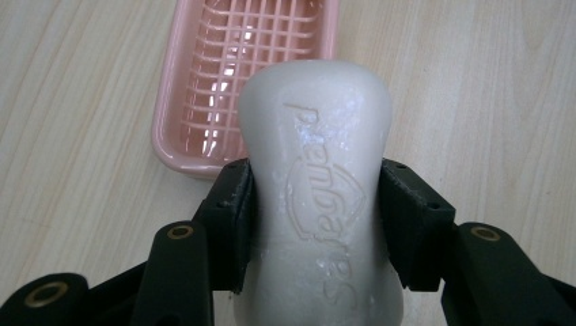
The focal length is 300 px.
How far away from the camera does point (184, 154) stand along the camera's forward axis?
144 mm

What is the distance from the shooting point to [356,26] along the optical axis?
181mm

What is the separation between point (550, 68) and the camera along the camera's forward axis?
0.17 m

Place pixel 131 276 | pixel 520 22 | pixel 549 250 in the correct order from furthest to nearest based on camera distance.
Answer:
pixel 520 22 → pixel 549 250 → pixel 131 276

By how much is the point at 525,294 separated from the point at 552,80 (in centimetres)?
18.1

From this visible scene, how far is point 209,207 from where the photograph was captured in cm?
6.9

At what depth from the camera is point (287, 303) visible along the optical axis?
6.9 cm

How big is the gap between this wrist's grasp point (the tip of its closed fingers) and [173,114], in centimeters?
8.5

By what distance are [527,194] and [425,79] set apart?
86mm

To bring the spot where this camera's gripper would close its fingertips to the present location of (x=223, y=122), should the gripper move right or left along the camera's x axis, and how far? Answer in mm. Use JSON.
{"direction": "left", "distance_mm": 45}

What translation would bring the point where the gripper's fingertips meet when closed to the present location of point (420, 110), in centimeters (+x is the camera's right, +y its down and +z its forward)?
(6.8, -3.7, 5.9)

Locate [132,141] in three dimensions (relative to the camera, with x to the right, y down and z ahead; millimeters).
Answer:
(-93, -12, 176)

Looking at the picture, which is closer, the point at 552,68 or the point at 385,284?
the point at 385,284

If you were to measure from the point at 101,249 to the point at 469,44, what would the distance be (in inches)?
9.79

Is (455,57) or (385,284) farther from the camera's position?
(455,57)

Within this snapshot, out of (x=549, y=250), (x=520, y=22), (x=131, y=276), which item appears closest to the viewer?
(x=131, y=276)

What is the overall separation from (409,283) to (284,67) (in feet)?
0.22

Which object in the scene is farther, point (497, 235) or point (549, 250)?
point (549, 250)

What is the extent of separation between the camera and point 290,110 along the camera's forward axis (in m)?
0.08

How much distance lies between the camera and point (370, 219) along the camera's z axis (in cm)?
7.6

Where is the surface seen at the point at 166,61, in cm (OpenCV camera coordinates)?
(-6.2, -5.2, 15.0)

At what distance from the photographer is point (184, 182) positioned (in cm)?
17.1

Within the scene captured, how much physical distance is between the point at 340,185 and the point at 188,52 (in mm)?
124

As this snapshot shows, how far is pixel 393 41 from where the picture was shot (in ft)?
0.59

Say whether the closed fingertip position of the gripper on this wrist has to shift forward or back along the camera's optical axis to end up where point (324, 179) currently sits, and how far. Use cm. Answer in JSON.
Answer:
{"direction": "back", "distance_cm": 3.9}

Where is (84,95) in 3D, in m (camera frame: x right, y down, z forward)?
(-0.126, -0.042, 0.182)

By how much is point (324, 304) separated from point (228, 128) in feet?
0.37
